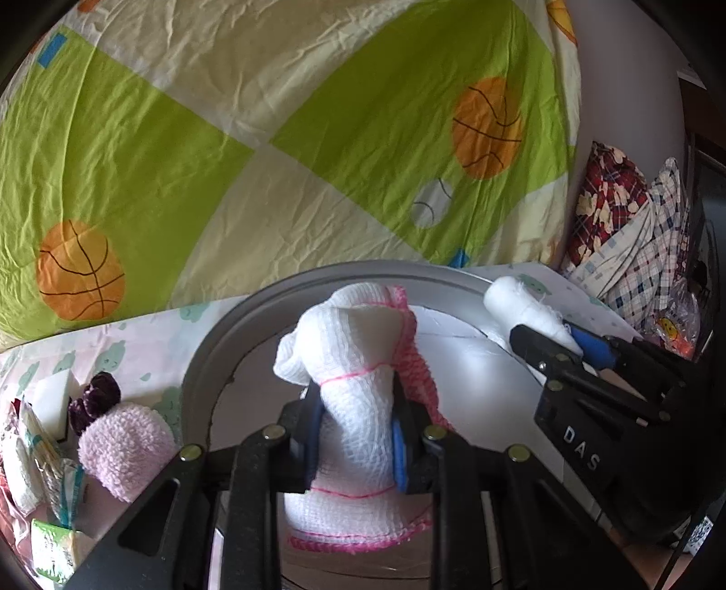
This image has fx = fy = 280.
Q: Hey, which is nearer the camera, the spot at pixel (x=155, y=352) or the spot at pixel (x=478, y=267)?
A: The spot at pixel (x=155, y=352).
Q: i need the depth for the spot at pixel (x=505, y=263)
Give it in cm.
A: 43.7 centimeters.
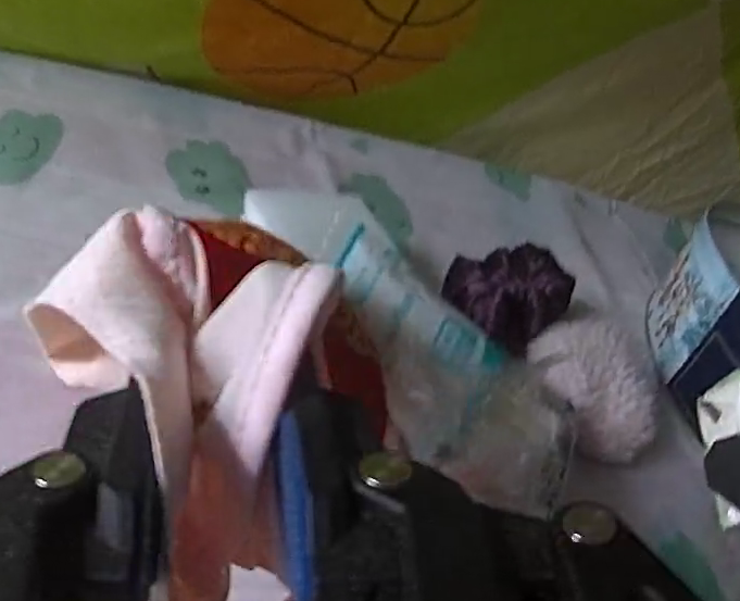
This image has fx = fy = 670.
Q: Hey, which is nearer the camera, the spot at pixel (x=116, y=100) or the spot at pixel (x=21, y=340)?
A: The spot at pixel (x=21, y=340).
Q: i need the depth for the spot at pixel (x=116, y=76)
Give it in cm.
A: 33.9 centimeters.
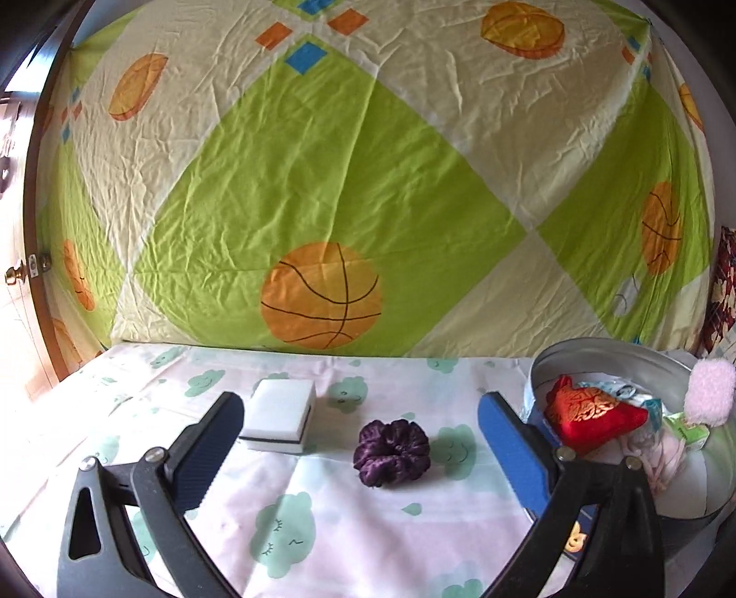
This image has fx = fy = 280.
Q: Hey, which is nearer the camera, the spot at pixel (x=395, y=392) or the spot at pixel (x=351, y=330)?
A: The spot at pixel (x=395, y=392).
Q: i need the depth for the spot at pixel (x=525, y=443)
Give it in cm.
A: 7.1 centimeters.
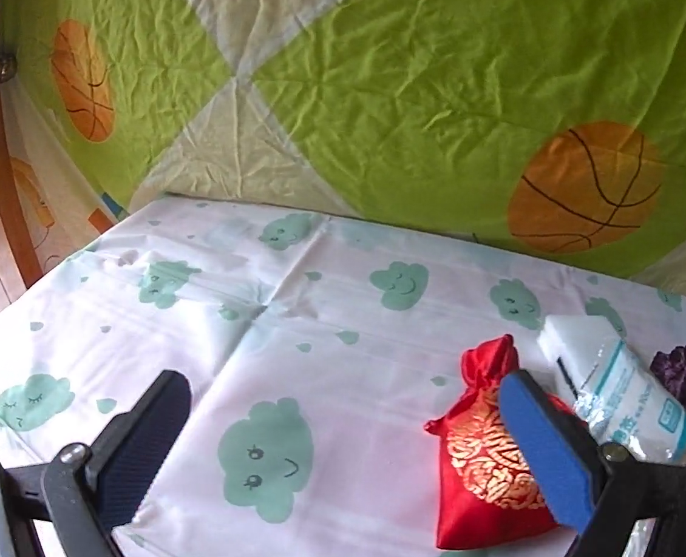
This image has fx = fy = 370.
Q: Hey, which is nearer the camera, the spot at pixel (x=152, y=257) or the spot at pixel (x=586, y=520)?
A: The spot at pixel (x=586, y=520).
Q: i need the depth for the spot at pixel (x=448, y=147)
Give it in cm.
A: 27.3 centimeters.
